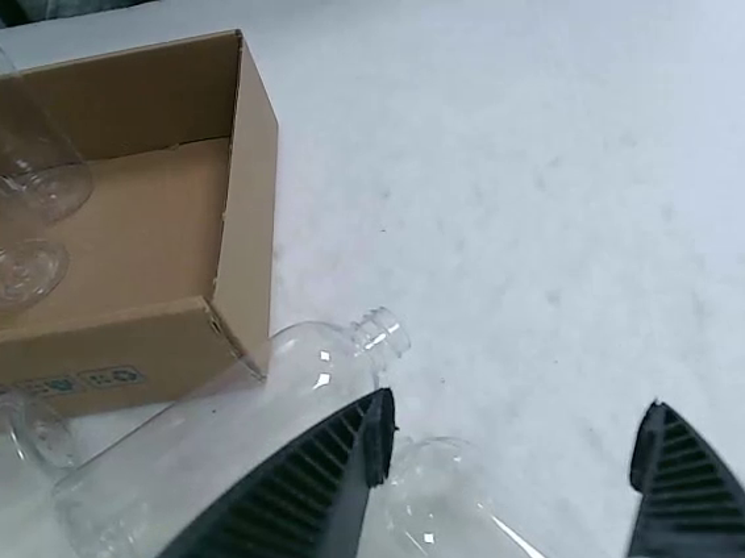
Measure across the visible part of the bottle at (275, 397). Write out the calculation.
True size ≈ 13.5 cm
Endpoints: (73, 544), (391, 314)
Apparent size = √((391 - 73)² + (544 - 314)²) = 392 px
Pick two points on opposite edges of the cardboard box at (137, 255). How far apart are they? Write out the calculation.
True size ≈ 15.3 cm
Endpoints: (130, 405), (147, 47)
Apparent size = √((147 - 130)² + (405 - 47)²) = 358 px
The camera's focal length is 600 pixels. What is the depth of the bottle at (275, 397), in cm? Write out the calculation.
Depth = focal length × true size / apparent size = 600 × 13.5 / 392 = 20.7 cm
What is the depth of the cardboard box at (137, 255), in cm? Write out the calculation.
Depth = focal length × true size / apparent size = 600 × 15.3 / 358 = 25.6 cm
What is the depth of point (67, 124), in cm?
28.3
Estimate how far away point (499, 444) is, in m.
0.20
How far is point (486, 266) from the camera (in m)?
0.24
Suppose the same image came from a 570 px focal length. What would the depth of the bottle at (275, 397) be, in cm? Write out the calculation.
Depth = focal length × true size / apparent size = 570 × 13.5 / 392 = 19.6 cm
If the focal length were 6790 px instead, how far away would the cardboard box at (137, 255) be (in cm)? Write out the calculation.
Depth = focal length × true size / apparent size = 6790 × 15.3 / 358 = 290.2 cm
